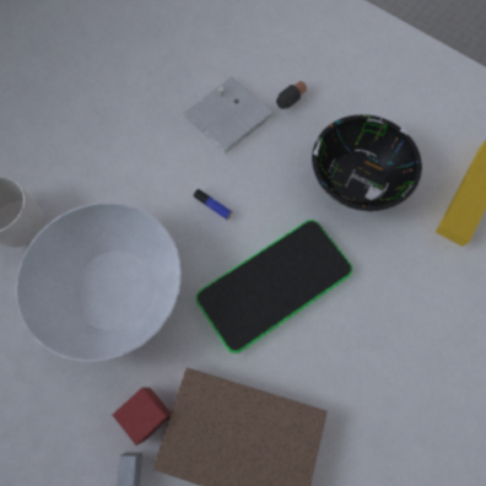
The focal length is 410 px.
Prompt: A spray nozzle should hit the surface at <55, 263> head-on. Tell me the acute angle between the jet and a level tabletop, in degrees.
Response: 40

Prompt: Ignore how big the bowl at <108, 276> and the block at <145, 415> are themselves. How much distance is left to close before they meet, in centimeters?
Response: 3.1

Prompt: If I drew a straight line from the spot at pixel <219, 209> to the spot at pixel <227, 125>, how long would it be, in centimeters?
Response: 10.1

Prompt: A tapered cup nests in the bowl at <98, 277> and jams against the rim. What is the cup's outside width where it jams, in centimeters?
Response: 13.9

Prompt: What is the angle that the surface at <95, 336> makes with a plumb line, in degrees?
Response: 48

